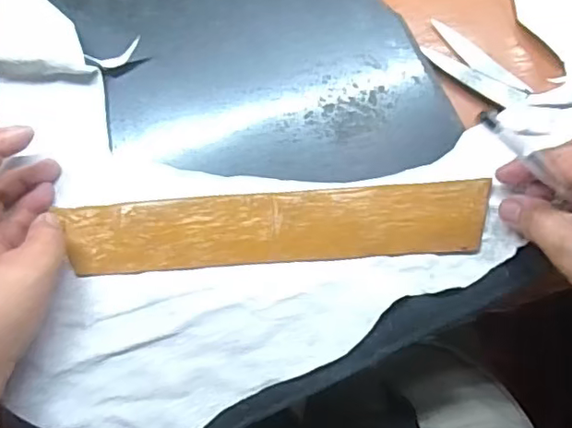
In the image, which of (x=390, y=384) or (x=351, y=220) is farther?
(x=390, y=384)

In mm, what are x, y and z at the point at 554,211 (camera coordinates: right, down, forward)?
(147, -1, 310)

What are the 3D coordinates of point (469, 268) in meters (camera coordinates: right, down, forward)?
(0.113, 0.034, 0.349)

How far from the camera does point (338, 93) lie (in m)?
0.371

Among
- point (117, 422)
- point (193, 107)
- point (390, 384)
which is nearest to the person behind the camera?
point (117, 422)

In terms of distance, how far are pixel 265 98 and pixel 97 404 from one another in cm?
21.7

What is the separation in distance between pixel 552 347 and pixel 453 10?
1.589ft

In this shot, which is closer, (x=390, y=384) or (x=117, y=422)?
(x=117, y=422)

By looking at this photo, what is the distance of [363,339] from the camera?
1.124ft

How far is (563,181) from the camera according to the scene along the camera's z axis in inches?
11.80

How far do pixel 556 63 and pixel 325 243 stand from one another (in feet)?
0.678

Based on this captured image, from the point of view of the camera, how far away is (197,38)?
38.1 cm

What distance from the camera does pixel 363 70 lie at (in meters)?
0.374

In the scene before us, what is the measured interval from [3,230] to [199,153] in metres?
0.126

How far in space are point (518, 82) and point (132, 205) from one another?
10.63 inches

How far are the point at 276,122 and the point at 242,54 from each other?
2.09 inches

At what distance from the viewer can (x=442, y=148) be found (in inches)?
14.31

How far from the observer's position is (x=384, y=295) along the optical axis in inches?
13.54

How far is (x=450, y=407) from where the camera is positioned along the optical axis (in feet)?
1.498

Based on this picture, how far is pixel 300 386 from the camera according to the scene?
342 millimetres

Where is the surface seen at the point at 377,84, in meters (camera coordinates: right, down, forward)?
(0.060, -0.085, 0.372)

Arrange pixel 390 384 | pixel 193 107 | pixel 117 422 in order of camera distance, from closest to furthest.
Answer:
pixel 117 422, pixel 193 107, pixel 390 384

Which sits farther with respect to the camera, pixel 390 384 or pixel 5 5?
pixel 390 384
